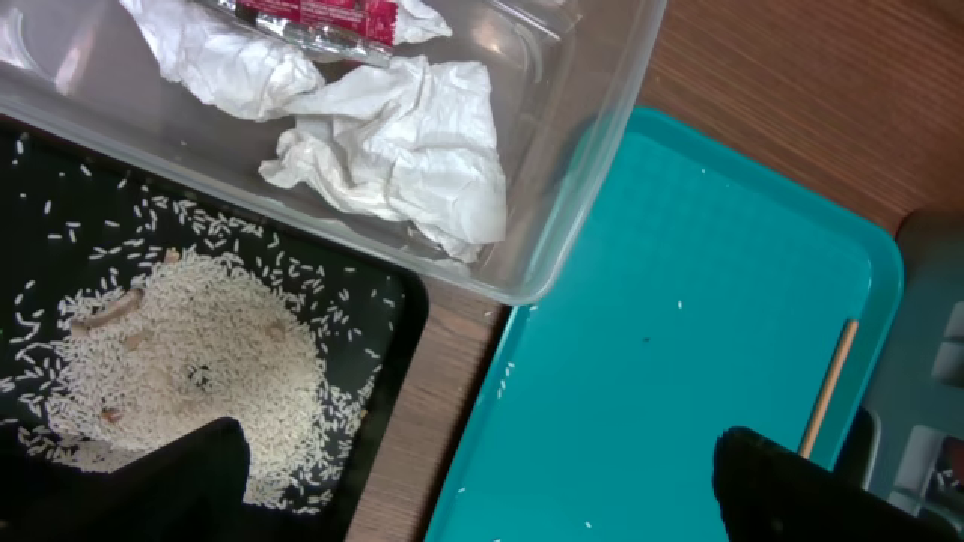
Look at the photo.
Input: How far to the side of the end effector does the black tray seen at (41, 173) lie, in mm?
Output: I'd say 239 millimeters to the left.
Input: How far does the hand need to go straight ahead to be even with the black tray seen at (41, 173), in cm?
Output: About 18.8 centimeters.
